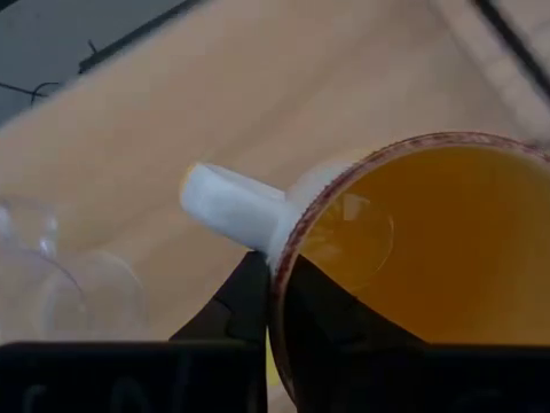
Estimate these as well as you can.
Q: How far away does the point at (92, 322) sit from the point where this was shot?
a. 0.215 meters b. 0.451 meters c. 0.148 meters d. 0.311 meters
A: a.
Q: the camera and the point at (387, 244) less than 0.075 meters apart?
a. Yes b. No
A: b.
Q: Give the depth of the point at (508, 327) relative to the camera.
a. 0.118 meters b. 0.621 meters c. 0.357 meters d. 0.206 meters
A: a.
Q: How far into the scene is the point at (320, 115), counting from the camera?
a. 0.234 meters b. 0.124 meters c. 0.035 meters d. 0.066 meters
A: a.
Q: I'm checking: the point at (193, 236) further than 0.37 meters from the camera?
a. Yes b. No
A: b.
